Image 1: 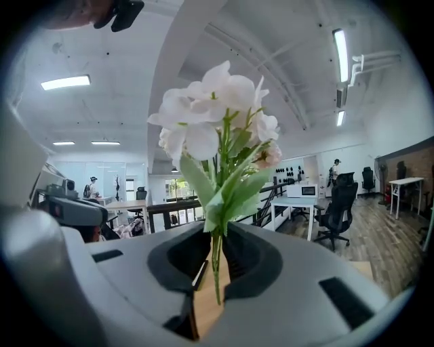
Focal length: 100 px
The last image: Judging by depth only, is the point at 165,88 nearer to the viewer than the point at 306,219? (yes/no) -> Yes
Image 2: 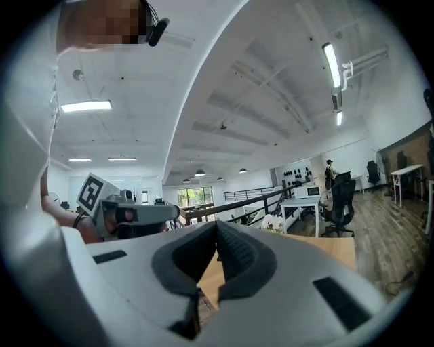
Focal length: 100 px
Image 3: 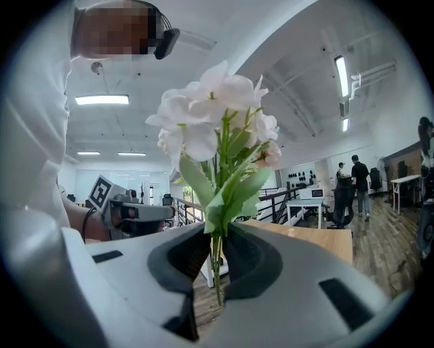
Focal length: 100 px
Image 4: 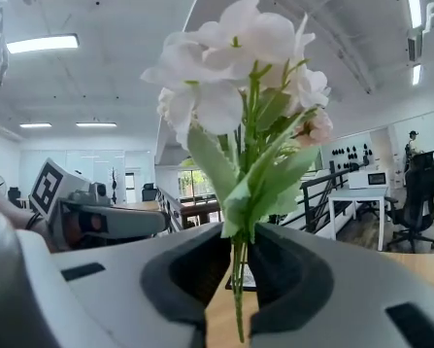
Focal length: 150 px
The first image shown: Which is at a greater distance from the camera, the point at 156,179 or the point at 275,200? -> The point at 156,179
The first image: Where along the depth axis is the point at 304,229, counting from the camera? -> 1.58 m
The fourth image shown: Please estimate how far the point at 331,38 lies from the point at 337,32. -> 0.15 m
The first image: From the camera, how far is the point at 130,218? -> 2.13 m
